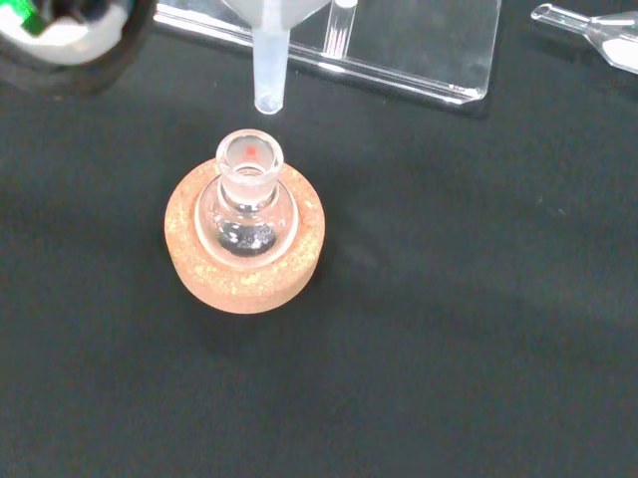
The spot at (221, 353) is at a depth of 12.0 in.
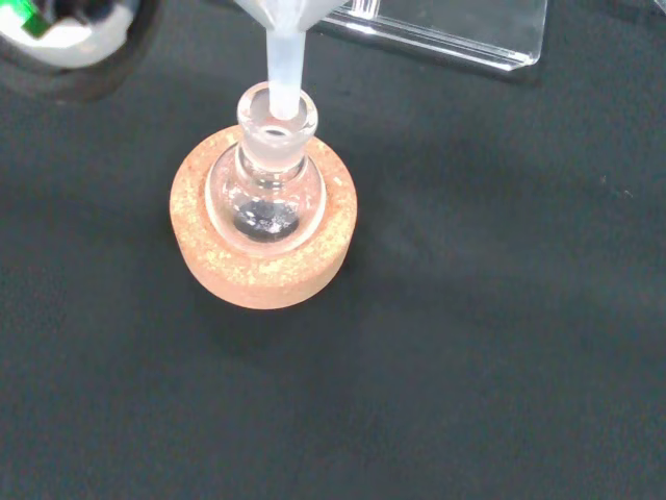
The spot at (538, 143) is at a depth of 13.0 in.
